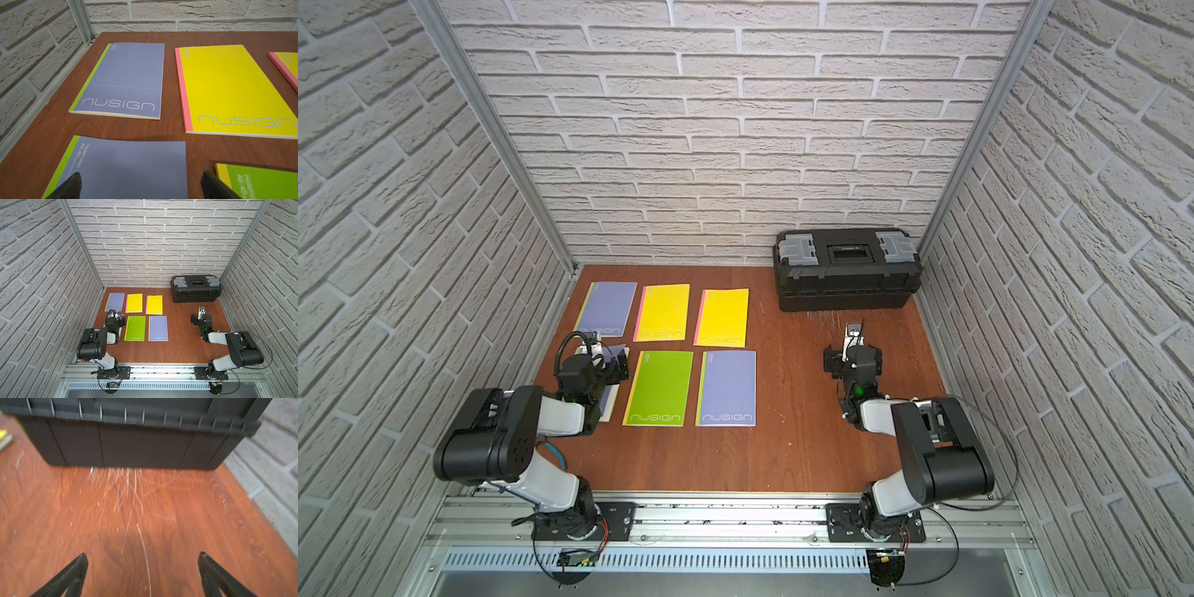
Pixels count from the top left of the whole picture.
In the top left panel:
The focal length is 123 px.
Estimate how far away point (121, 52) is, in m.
0.308
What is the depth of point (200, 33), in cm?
33.9
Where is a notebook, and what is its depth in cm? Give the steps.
Position in the image: (132, 173)
Opposite edges: (53, 174), (186, 174)
Apparent size = 186 - 53 = 133 px
True size ≈ 16.0 cm
Distance from the camera = focal length * true size / apparent size = 123 * 16.0 / 133 = 14.8 cm
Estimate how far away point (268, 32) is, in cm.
31.5
